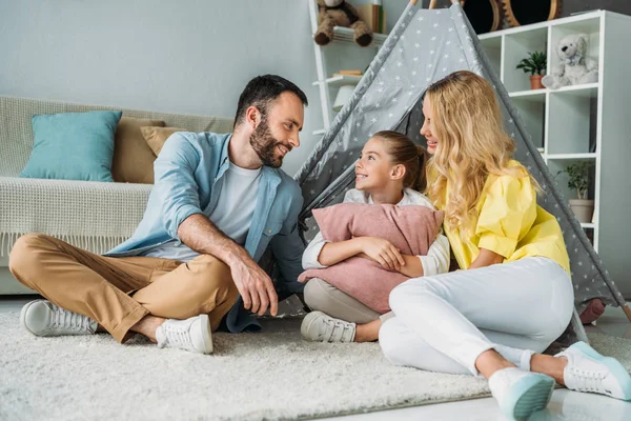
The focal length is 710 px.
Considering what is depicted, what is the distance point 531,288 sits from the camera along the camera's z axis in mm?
1640

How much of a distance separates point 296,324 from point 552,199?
921mm

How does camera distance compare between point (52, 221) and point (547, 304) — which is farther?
point (52, 221)

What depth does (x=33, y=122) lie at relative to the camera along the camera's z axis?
3.40m

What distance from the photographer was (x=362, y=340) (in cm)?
200

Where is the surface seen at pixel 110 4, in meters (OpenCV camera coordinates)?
(-1.15, -1.15, 4.00)

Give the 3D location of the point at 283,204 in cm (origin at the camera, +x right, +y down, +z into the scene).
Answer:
(-9, -2, 210)

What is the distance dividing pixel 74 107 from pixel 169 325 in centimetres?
214

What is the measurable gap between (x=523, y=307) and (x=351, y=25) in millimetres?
3438

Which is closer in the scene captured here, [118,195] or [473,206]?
[473,206]

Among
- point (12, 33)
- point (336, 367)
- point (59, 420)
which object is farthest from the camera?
point (12, 33)

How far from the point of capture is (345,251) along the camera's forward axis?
1977mm

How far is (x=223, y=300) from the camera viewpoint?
182 cm

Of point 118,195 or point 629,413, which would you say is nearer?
point 629,413

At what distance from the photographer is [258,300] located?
5.51 feet

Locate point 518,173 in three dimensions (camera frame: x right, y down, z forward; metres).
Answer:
(0.52, -0.09, 1.81)

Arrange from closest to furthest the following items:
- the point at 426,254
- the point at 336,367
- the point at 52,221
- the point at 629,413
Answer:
the point at 629,413
the point at 336,367
the point at 426,254
the point at 52,221

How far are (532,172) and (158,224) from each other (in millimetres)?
1143

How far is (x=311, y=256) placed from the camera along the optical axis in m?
2.06

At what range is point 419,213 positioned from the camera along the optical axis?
1.96 meters

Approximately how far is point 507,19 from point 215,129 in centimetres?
190

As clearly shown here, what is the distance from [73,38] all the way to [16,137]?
784mm

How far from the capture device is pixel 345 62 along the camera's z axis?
4977 mm
